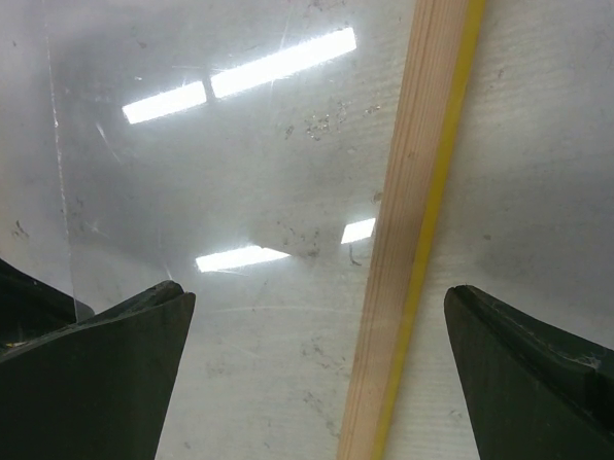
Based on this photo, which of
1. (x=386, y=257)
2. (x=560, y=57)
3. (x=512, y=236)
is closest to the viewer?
(x=560, y=57)

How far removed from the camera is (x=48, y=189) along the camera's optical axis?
0.934 feet

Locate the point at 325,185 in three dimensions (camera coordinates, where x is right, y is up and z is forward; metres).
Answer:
(0.008, 0.018, 0.183)

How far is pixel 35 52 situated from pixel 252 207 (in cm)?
16.0

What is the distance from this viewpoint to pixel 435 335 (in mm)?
176

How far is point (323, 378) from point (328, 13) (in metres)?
0.158

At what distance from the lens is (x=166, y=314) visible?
129 mm

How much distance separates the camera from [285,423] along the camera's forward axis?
0.236 metres

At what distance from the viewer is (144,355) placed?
0.378 ft

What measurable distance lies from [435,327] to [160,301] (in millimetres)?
106

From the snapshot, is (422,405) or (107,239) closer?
(422,405)

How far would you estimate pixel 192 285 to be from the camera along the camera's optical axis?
24.2 cm

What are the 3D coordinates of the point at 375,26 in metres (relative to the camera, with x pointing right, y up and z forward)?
(0.024, 0.071, 0.155)

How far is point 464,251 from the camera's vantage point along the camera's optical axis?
6.33 inches

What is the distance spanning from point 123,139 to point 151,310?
0.147m

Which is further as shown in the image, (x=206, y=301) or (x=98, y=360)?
(x=206, y=301)

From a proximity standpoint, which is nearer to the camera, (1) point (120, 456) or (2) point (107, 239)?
(1) point (120, 456)

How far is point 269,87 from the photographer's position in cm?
18.3

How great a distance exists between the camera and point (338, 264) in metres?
0.191

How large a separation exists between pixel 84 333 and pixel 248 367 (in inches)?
6.02

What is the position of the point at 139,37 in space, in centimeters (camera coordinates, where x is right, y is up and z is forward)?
(-7.7, 8.9, 21.0)

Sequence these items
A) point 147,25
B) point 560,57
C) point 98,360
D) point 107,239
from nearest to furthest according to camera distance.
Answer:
point 98,360 → point 560,57 → point 147,25 → point 107,239

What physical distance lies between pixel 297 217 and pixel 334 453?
0.124 m
